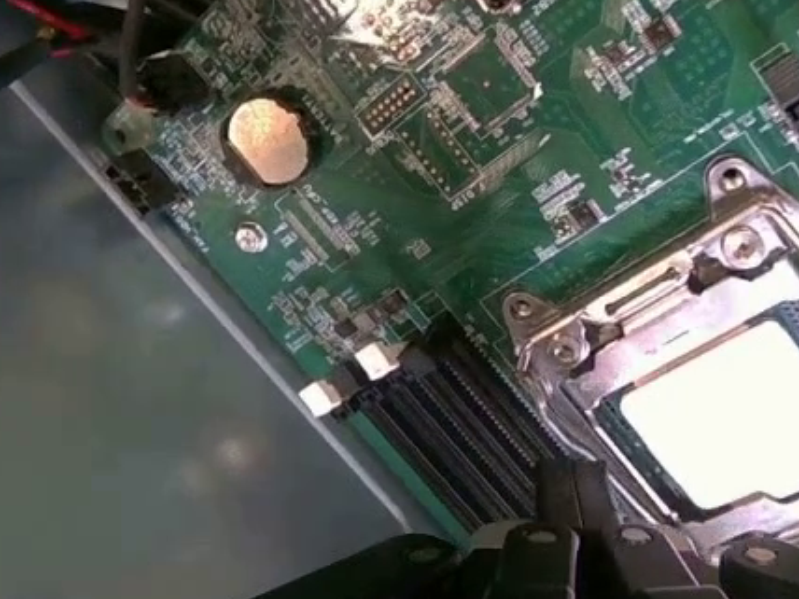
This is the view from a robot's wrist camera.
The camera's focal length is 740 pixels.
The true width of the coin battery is two centimetres.
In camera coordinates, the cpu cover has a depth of sixteen centimetres.
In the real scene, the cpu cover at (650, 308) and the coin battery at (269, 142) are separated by nine centimetres, point to point.
